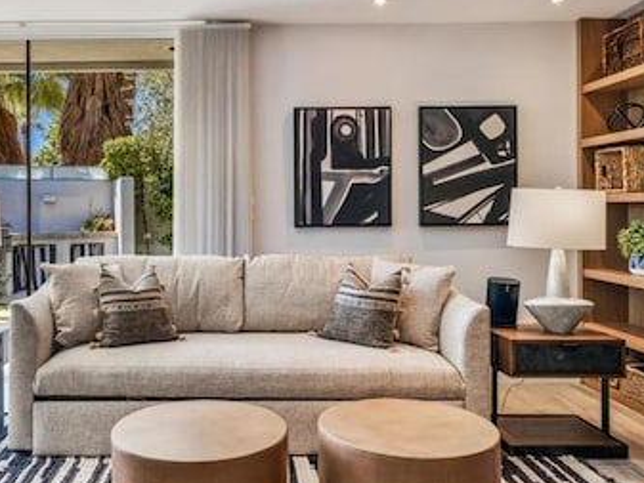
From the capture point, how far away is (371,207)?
176 inches

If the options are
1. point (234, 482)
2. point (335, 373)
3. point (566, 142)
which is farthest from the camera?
point (566, 142)

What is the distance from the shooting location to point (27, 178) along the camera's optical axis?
4.42m

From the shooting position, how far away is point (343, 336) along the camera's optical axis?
3400 millimetres

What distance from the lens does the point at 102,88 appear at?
451cm

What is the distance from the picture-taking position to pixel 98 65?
4.49 metres

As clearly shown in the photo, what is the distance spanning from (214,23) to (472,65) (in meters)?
1.83

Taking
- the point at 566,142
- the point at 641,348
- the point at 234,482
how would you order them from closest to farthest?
the point at 234,482 < the point at 641,348 < the point at 566,142

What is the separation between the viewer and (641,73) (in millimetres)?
4017

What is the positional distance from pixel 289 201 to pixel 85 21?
1.90 m

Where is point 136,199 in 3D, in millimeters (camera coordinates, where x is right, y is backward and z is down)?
(-1417, -4608, -321)

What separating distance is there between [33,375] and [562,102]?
12.7ft

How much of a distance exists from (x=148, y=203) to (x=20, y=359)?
6.16ft

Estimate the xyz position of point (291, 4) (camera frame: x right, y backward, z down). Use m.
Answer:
(-0.20, -3.93, -1.51)

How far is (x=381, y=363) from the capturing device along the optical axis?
314 cm

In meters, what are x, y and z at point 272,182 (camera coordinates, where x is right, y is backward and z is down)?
(-0.37, -4.42, -0.42)

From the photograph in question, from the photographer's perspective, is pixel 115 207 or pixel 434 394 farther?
pixel 115 207

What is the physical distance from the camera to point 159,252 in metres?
4.62

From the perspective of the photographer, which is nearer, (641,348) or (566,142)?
(641,348)

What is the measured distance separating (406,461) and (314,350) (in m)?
1.19

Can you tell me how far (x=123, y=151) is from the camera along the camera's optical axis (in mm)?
4551

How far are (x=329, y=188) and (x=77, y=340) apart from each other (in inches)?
79.6

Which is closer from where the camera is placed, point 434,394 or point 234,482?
point 234,482
